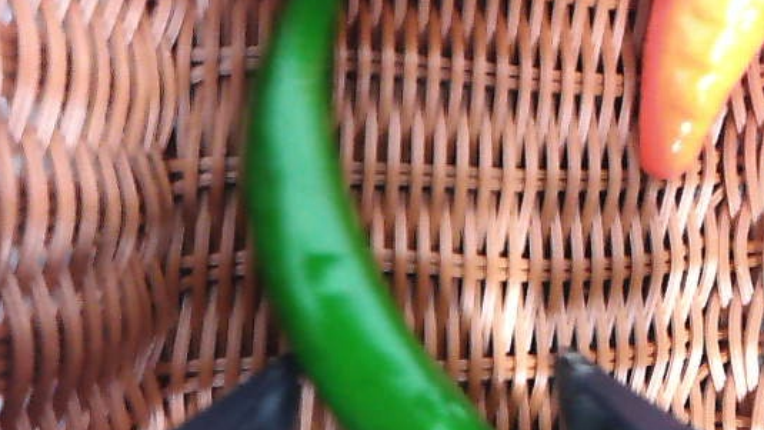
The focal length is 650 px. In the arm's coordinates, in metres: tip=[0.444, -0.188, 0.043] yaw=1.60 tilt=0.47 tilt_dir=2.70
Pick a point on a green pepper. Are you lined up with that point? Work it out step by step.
Green pepper: at (362, 355)
Going straight down, the gripper lands at: (428, 370)
Offset right in the image ≈ -0.015 m
Offset up in the image ≈ 0.004 m
Image right, in the arm's axes = (cos(yaw), sin(yaw)) = (cos(1.60), sin(1.60)) = (-0.029, 1.000)
Image up, in the arm's axes = (-sin(yaw), cos(yaw)) = (-1.000, -0.029)
Move = offset right × image right + offset up × image up = -0.015 × (-0.029, 1.000) + 0.004 × (-1.000, -0.029) = (-0.004, -0.015) m
New position = tip + move = (0.444, -0.188) + (-0.004, -0.015) = (0.440, -0.203) m
Distance to move = √((-0.004)² + (-0.015)²) = 0.016 m
Lined up (within 0.02 m)? 0.016 < 0.02, so yes
